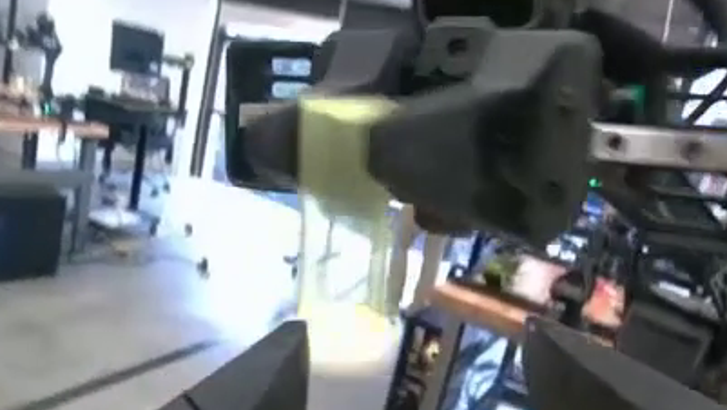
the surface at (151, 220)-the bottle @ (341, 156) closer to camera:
bottle @ (341, 156)
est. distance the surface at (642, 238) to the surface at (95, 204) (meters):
4.1
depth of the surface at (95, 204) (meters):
3.9
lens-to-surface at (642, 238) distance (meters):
0.2
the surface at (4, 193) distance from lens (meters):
3.0
